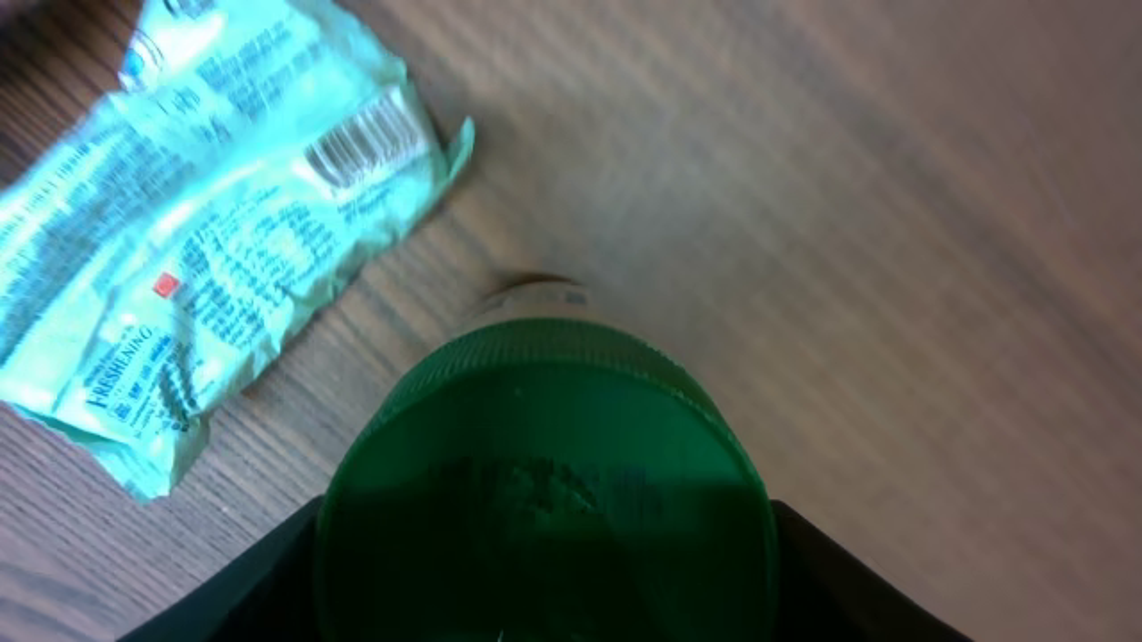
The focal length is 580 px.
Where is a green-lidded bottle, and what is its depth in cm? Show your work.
Position in the image: (545, 510)
Edges: (343, 461), (748, 461)
Size in the image = 748 - 343 = 405 px
Actual size ≈ 4.9 cm
Depth = focal length · actual size / size in the image = 580 · 4.9 / 405 = 7.0 cm
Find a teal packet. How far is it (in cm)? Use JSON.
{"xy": [197, 220], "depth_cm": 12.9}
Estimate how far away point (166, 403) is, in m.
0.130
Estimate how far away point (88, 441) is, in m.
0.127
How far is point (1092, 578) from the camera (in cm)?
20.6
